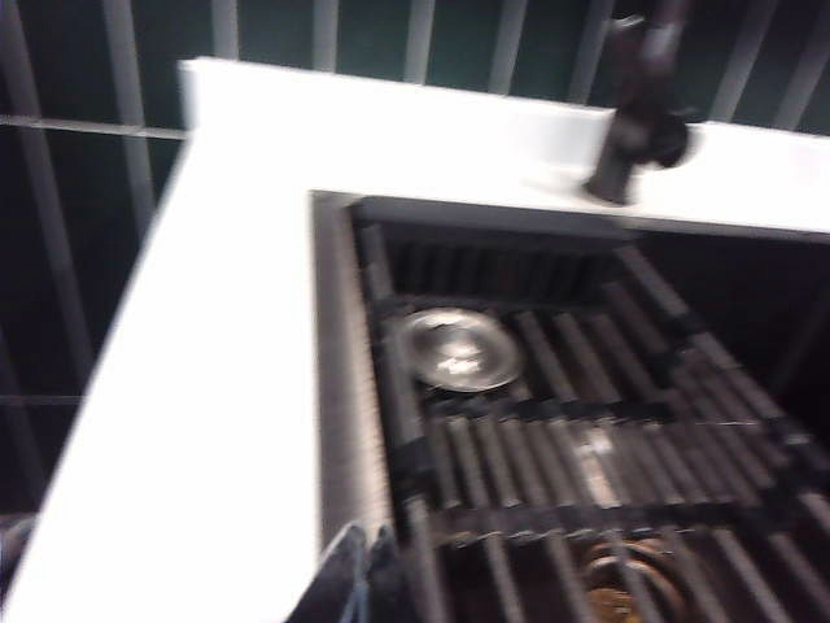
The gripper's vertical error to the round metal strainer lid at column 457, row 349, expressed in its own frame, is 12.5 centimetres down.
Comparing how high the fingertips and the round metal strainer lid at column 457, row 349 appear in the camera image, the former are lower.
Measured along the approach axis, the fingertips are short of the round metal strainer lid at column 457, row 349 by 25.6 centimetres.
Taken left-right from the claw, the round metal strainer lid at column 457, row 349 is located 2.7 centimetres to the right.
